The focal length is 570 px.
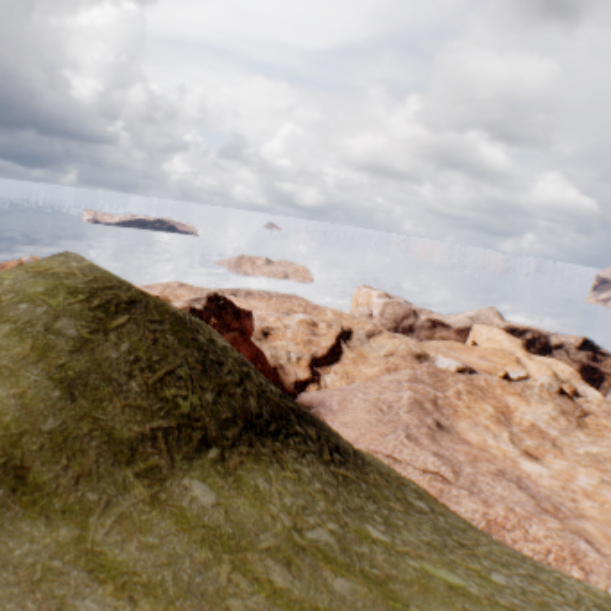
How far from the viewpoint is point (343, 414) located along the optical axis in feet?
158

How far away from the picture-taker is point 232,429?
21.7 m

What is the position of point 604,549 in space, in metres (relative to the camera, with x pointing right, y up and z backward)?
(13.32, -10.86, -30.63)

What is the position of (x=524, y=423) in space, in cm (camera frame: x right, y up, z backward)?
(1730, -925, -5209)

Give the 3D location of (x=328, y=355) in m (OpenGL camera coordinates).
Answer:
(1.95, -5.05, -63.44)

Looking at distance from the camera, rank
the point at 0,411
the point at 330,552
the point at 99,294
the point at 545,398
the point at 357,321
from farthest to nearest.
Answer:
the point at 357,321, the point at 545,398, the point at 99,294, the point at 330,552, the point at 0,411

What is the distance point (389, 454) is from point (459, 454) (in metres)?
4.36

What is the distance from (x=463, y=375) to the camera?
5923 cm

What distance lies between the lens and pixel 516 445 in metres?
46.7

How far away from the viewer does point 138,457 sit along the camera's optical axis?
1760 cm

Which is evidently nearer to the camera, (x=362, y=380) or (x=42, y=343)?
(x=42, y=343)

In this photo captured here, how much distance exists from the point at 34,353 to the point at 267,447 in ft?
30.0

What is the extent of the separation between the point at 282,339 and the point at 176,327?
1621 inches

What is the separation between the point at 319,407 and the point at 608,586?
24.9m

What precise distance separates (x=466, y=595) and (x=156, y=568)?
9.77 m

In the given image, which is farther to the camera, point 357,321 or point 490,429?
point 357,321

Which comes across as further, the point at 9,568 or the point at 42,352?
the point at 42,352

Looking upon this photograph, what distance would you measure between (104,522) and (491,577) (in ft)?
46.5

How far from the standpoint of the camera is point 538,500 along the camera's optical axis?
34.7m

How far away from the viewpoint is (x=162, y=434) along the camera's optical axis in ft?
62.3

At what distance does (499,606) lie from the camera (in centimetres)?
1935

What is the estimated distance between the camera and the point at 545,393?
189 ft

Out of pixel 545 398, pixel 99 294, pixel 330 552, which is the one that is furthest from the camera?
pixel 545 398
